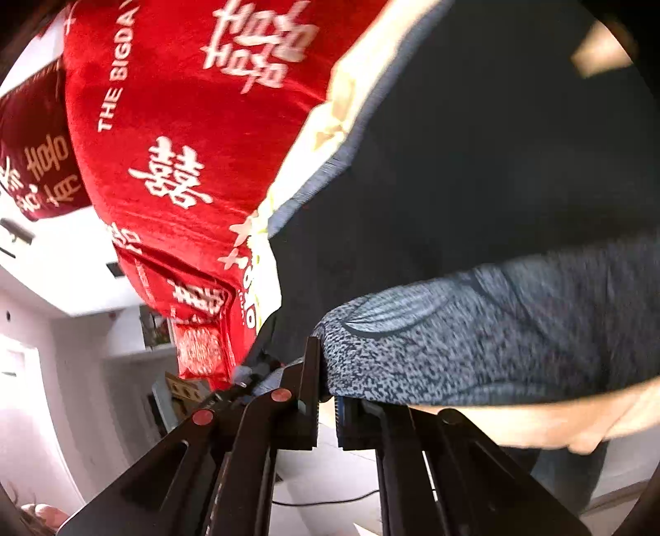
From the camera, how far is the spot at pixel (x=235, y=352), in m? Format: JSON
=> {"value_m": 1.086}
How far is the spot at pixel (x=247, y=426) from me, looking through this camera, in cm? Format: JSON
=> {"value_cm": 6.2}
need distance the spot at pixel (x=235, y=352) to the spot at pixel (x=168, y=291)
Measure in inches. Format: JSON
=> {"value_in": 17.9}
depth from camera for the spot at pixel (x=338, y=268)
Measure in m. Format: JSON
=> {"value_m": 0.311}
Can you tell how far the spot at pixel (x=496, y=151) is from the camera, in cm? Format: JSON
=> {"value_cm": 12.1}
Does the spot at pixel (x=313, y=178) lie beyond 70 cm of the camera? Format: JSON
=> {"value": false}
